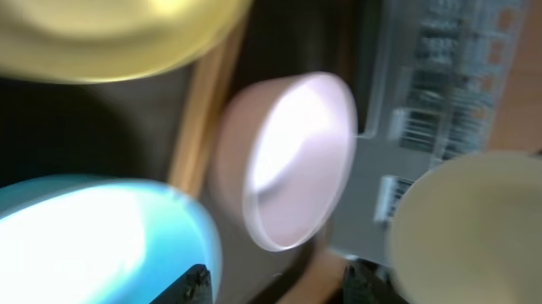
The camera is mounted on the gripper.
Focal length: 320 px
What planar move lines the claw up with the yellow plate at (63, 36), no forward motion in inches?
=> 3.2 inches to the left, 2.5 inches up.
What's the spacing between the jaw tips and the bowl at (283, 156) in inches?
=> Approx. 6.8 inches.
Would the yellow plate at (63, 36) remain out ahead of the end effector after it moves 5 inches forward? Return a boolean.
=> False
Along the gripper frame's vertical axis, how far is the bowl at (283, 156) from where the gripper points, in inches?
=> 1.4 inches down.
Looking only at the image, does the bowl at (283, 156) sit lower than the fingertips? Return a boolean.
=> False.
